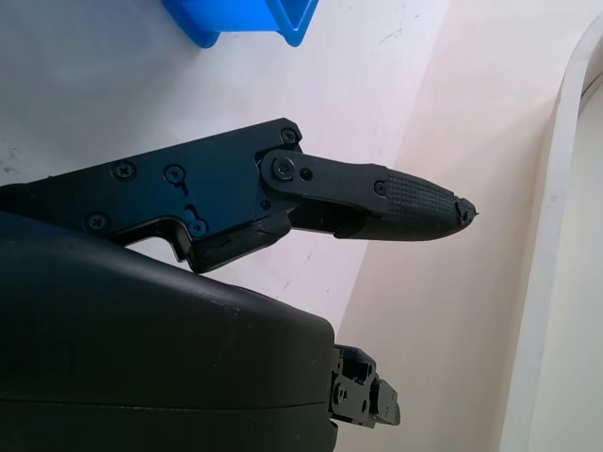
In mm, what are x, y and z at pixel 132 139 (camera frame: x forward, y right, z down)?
(196, -94, -46)

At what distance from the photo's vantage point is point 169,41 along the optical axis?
20.5cm

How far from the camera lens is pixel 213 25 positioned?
0.209m

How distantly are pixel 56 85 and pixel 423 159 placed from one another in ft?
1.277

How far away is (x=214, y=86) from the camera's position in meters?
0.232

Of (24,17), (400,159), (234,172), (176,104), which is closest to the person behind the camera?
(234,172)

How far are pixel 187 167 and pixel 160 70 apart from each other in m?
0.159

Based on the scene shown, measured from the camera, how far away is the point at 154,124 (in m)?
0.204

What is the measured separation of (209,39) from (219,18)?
0.023 m

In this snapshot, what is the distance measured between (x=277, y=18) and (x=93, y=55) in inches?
3.56

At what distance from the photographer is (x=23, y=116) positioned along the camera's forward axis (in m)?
0.158

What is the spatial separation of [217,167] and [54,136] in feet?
0.448

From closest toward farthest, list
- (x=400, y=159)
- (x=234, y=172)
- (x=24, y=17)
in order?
(x=234, y=172)
(x=24, y=17)
(x=400, y=159)

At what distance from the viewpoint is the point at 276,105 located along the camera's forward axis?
27.8cm

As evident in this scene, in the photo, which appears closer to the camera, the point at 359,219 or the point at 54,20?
the point at 359,219

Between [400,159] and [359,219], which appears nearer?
[359,219]

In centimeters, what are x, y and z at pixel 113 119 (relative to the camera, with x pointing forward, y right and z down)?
(18.7, -9.9, -5.5)

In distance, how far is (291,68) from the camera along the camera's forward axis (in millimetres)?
286

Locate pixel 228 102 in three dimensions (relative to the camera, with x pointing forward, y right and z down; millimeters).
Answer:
(243, -53, -82)

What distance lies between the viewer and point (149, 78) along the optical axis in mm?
199

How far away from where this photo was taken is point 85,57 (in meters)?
0.173

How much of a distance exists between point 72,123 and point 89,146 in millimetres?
12

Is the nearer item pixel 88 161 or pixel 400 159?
pixel 88 161
